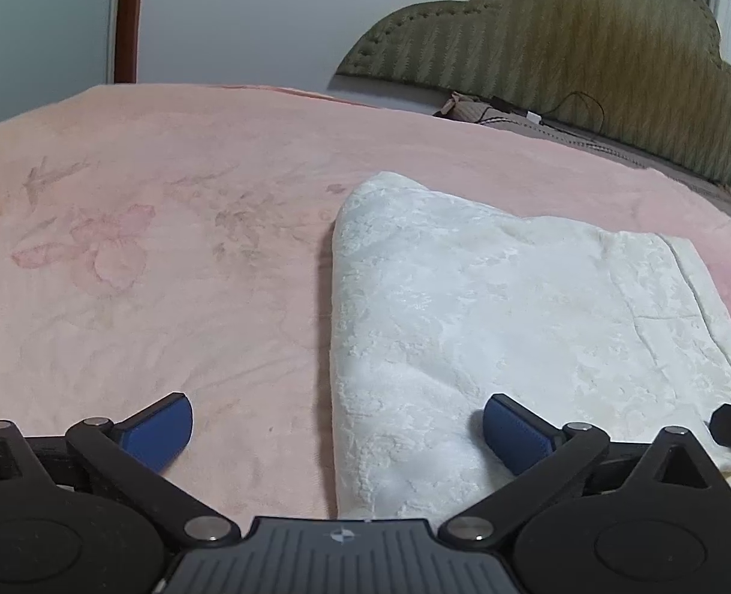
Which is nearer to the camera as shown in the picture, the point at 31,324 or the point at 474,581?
the point at 474,581

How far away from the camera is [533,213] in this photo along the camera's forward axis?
379 mm

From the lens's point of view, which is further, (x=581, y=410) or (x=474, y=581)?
(x=581, y=410)

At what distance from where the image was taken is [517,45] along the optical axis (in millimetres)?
1263

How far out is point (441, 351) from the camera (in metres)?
0.163

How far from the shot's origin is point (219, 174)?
1.032 ft

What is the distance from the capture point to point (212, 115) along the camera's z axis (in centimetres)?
44.5

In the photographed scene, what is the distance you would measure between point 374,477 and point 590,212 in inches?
15.84

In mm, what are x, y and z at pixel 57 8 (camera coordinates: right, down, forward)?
(-823, -792, 811)

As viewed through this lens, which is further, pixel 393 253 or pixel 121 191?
pixel 121 191

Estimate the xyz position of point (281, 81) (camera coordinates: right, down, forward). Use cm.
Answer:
(-27.4, -71.9, 136.2)

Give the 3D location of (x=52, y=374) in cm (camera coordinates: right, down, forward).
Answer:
(-11.5, 2.9, 13.5)

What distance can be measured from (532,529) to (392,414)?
0.265 ft

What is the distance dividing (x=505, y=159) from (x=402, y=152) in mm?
154

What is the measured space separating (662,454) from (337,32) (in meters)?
1.497

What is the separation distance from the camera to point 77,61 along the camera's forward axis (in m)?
1.010

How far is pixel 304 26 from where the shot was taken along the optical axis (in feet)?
4.134

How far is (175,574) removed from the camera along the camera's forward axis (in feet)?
0.163

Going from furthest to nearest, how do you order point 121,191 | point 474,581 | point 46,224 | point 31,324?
point 121,191 > point 46,224 > point 31,324 > point 474,581

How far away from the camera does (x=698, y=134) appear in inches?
56.71

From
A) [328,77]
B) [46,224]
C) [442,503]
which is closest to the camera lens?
[442,503]

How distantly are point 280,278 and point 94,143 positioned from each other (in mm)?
251

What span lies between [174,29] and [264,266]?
4.851 feet
